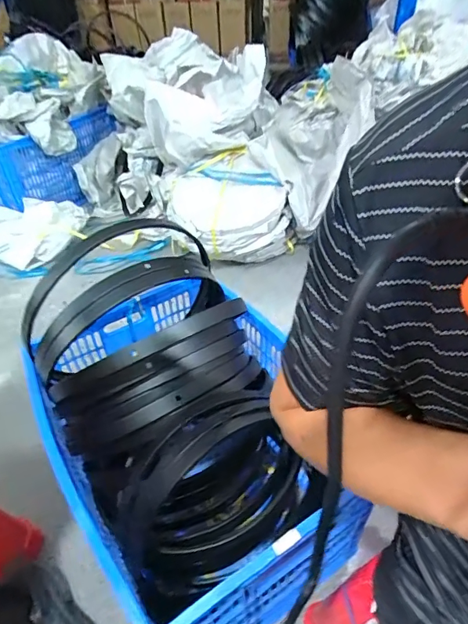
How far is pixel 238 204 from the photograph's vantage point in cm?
156.1

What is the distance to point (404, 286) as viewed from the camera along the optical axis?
0.238 metres

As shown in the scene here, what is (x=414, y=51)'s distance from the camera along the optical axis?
157.7 centimetres

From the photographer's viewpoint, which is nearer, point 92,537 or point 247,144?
point 92,537

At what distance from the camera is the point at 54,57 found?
2075mm

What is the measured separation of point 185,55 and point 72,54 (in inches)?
38.42

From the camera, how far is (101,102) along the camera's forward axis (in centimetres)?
202.1

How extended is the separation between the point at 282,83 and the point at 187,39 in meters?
0.455

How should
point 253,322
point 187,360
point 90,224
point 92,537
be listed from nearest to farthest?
point 92,537
point 187,360
point 253,322
point 90,224

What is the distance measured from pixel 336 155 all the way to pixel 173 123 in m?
0.608

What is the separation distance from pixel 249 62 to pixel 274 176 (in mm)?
442

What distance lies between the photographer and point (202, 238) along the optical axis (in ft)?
5.070

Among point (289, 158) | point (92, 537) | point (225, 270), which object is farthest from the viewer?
point (225, 270)

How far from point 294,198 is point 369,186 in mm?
1358

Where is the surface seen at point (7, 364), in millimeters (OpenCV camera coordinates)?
(-790, 185, 1478)

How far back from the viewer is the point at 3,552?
82.8 cm

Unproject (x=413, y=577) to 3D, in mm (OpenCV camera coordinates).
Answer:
(172, 255, 407)

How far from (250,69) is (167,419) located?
4.540 feet

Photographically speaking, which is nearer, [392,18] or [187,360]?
[187,360]

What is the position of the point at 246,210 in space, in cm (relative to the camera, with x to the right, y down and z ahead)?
(4.3, -36.1, 153.1)

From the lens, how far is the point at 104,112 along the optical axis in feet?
6.806

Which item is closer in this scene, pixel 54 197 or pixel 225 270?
pixel 225 270

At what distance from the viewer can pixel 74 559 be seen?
3.248 feet
